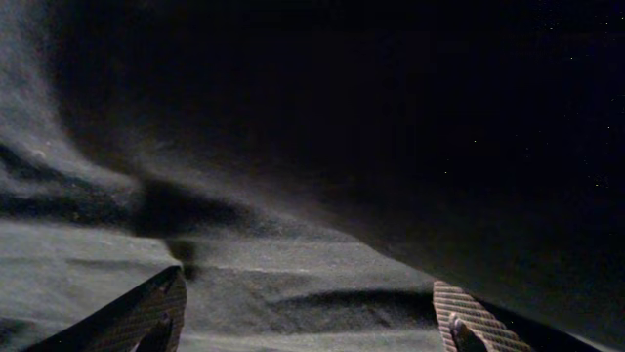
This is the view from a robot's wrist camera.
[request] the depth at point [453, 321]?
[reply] Point [453, 321] lies at roughly 82 mm from the camera.
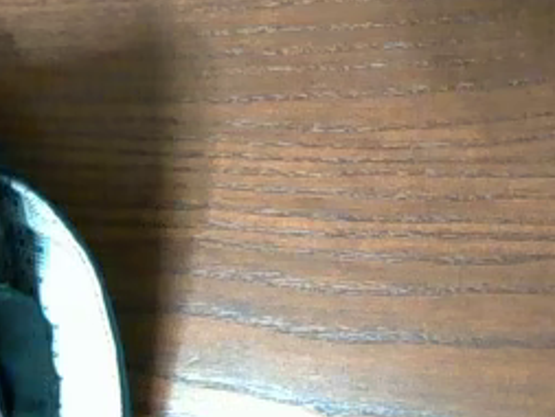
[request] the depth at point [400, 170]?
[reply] Point [400, 170] lies at roughly 243 mm from the camera.
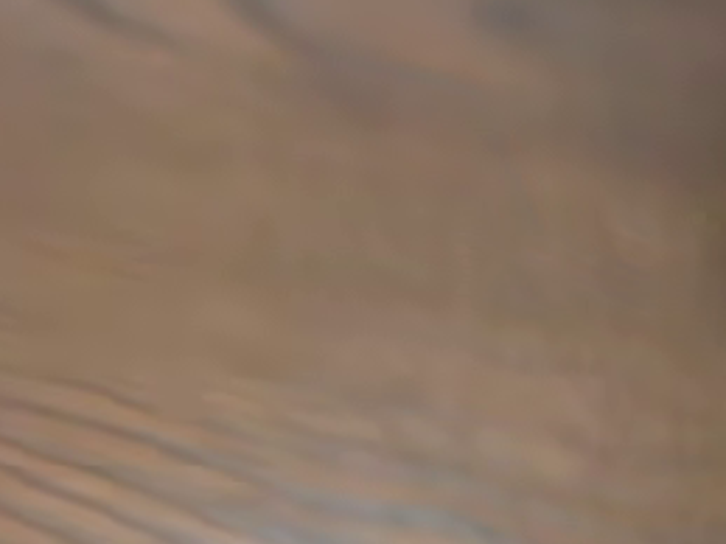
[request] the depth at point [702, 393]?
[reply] Point [702, 393] lies at roughly 300 mm from the camera.
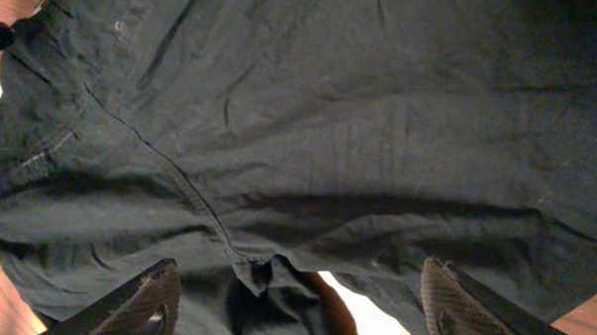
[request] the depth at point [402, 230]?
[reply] Point [402, 230] lies at roughly 240 mm from the camera.
